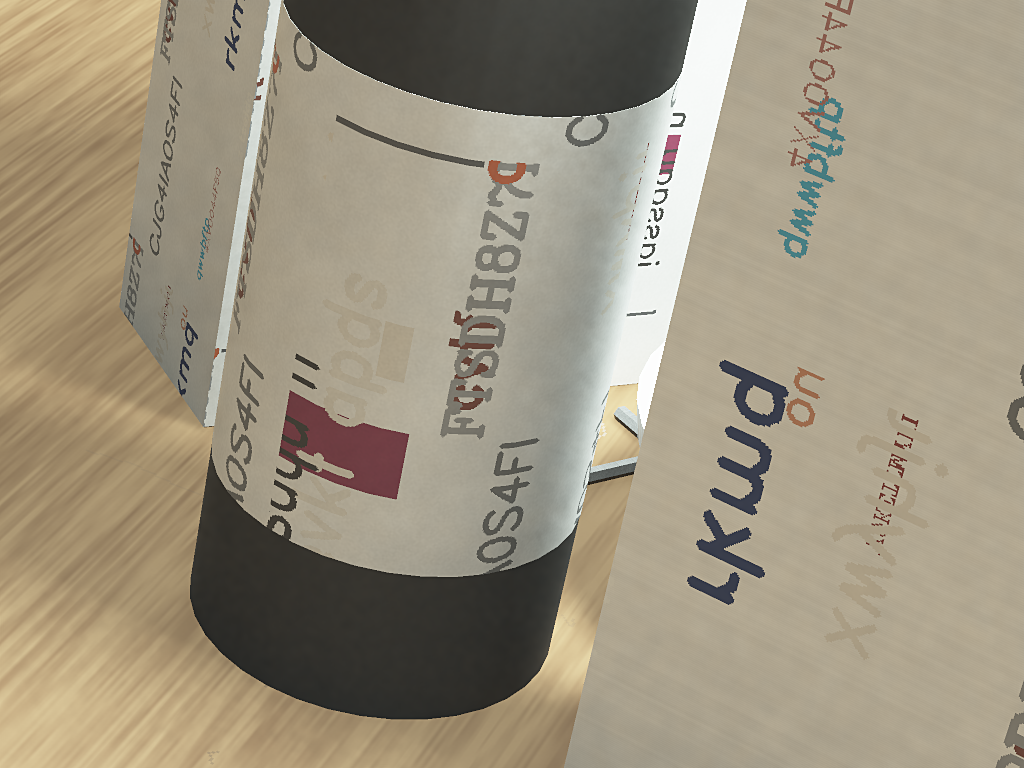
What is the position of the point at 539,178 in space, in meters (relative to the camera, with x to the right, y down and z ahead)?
(0.006, -0.043, 0.649)

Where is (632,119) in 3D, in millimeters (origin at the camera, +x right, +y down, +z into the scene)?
(25, -55, 656)

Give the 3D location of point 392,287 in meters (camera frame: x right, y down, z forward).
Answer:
(-0.025, -0.020, 0.661)

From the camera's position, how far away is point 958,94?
0.582 meters

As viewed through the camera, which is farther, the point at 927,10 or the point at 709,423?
the point at 709,423

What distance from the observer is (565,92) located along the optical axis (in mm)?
641

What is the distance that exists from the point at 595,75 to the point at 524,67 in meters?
0.016

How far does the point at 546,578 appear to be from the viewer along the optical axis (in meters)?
0.720

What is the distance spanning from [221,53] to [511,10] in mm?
166

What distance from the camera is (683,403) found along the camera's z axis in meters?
0.639

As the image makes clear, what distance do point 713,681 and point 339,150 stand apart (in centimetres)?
13.7

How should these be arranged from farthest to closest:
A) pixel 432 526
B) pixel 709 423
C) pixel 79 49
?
pixel 79 49, pixel 432 526, pixel 709 423

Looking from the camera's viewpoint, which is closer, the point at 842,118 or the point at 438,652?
the point at 842,118

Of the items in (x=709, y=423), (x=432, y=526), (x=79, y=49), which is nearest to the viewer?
(x=709, y=423)

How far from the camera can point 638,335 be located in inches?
33.91

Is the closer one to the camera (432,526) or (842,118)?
(842,118)

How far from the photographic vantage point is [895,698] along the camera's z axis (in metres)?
0.637

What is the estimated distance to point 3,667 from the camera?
707 mm

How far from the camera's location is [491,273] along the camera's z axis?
65.9 centimetres

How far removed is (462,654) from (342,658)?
27 millimetres

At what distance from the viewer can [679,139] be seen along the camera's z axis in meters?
0.831

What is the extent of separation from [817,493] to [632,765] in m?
0.086

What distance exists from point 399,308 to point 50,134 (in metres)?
0.303
